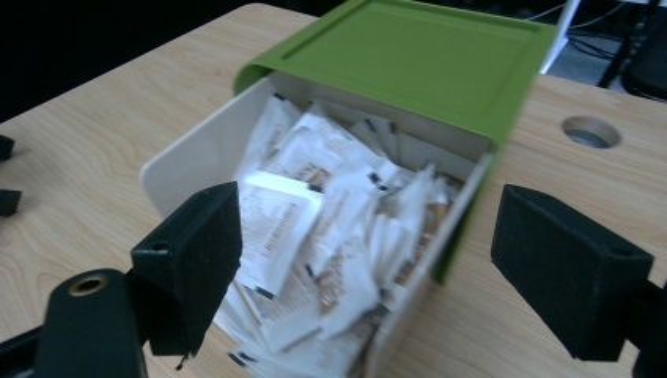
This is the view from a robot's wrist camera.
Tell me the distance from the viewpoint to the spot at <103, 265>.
~10.4 inches
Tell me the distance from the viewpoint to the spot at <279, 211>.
~7.3 inches
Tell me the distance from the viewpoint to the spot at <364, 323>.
~6.2 inches
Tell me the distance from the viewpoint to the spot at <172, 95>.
~16.5 inches
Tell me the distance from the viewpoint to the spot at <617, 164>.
~11.6 inches
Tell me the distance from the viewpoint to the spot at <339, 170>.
~7.8 inches
